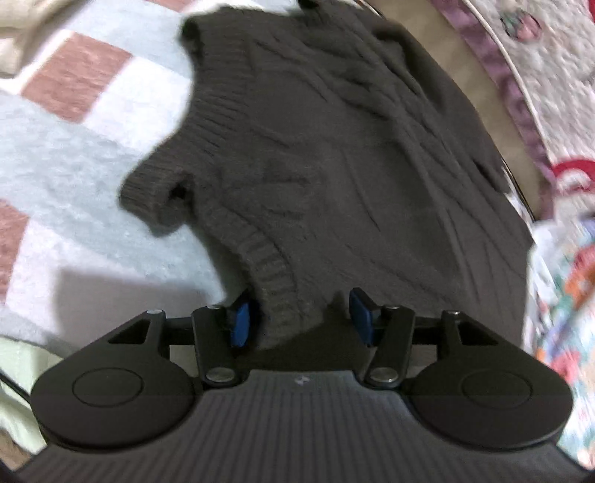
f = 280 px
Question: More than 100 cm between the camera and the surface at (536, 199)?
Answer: No

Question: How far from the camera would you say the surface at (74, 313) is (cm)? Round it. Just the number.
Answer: 10

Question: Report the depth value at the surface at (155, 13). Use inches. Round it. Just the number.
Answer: 6

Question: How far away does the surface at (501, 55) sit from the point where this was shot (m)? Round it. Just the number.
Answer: 0.31

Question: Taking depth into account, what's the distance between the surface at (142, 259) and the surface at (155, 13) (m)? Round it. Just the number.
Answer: 0.21

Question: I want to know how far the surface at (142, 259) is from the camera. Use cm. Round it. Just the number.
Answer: 13

